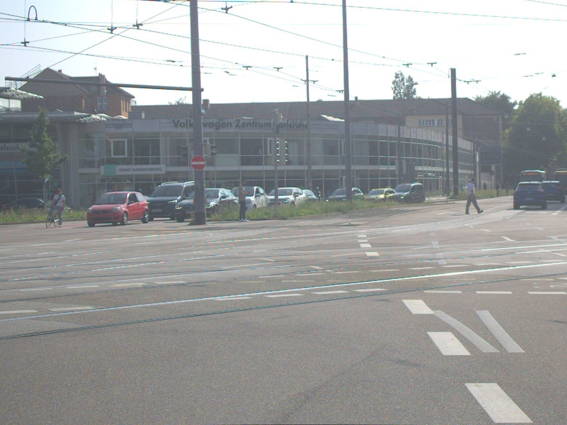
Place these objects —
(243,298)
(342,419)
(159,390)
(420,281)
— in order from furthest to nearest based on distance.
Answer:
(420,281) → (243,298) → (159,390) → (342,419)

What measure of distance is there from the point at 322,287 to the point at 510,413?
9254mm

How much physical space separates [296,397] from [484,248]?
18.1 metres

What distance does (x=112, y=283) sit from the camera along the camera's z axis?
61.5 ft

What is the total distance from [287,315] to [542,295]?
402 centimetres

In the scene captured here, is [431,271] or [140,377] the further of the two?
[431,271]

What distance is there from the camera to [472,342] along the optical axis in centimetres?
1186

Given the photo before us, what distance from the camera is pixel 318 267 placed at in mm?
21409

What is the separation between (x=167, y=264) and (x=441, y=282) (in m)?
7.17

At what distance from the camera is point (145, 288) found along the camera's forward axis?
59.0 ft

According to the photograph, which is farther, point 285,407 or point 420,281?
point 420,281

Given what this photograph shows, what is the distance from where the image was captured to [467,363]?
34.6 feet

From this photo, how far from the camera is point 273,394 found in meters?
9.00

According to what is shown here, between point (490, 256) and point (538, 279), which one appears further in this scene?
point (490, 256)

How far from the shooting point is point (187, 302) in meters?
15.5

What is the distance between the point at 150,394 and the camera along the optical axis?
29.7ft

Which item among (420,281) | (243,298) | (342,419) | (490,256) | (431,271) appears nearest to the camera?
(342,419)

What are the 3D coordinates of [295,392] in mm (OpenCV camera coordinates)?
(89, 1342, 9123)

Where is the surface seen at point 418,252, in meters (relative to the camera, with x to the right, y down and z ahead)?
(2.83, 0.84, 25.40)

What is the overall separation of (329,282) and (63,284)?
4163 mm

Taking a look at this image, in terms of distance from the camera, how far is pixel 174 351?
1116 centimetres

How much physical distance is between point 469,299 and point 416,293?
2.76 feet

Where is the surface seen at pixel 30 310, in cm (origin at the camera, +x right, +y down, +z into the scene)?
(-304, 117, 1464)
